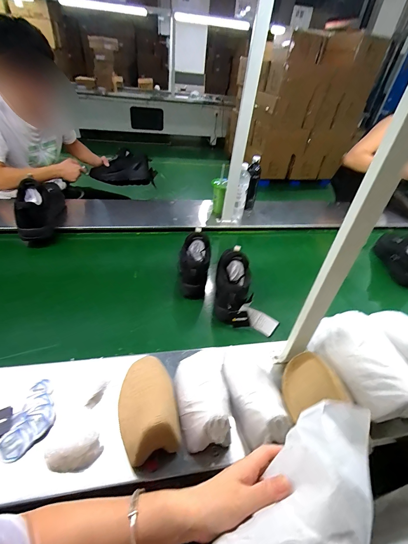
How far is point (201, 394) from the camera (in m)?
0.46
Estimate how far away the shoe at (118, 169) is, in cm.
130.2
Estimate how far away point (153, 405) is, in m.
0.42
